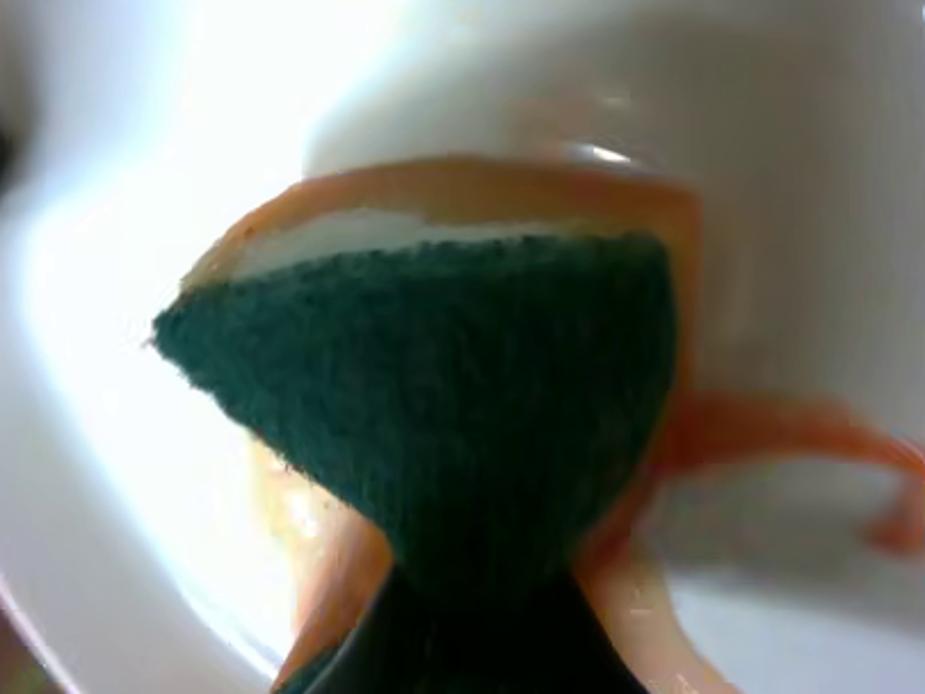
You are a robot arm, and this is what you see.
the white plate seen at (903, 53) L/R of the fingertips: Right.
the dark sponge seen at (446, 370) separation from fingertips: 4 cm.
